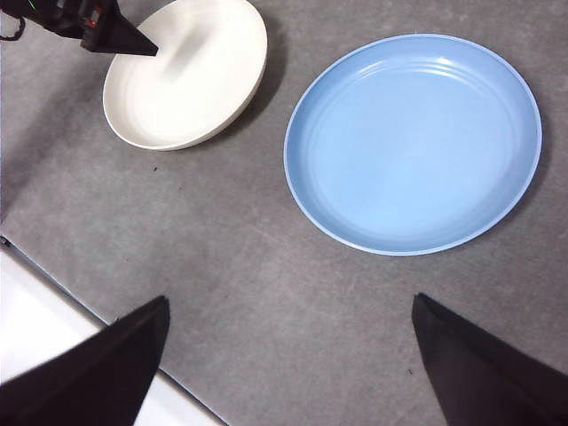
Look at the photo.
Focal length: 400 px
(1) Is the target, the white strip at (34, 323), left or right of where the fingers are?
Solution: left
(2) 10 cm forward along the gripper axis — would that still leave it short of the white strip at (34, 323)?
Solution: yes
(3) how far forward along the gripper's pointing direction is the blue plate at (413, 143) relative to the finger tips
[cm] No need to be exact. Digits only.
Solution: 23
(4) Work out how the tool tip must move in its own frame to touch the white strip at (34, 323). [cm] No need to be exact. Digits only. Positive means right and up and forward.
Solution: [-26, -18, 23]
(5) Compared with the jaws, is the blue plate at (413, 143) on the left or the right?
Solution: right
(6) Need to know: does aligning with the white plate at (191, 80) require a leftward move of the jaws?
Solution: yes
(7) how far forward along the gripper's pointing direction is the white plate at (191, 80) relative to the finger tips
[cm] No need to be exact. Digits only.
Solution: 36
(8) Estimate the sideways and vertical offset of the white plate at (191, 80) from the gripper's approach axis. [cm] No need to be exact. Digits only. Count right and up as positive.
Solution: [-11, 5]
